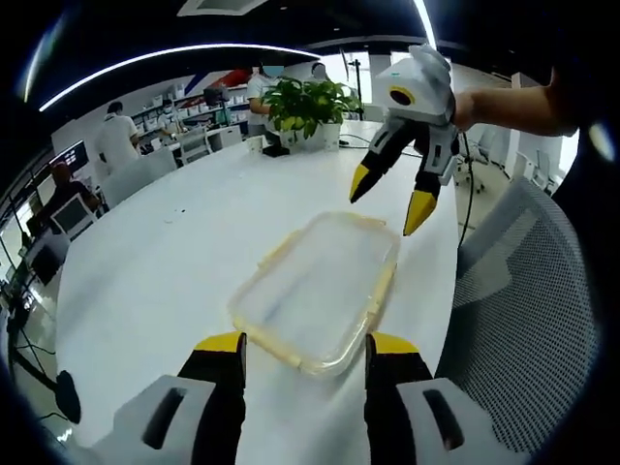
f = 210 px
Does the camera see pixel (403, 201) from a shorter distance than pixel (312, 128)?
Yes
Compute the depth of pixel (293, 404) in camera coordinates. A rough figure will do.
From the viewpoint of this photo, pixel (293, 404) is 14 centimetres away.
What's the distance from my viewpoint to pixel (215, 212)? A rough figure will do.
From the lens, pixel (215, 212) is about 43 centimetres away.
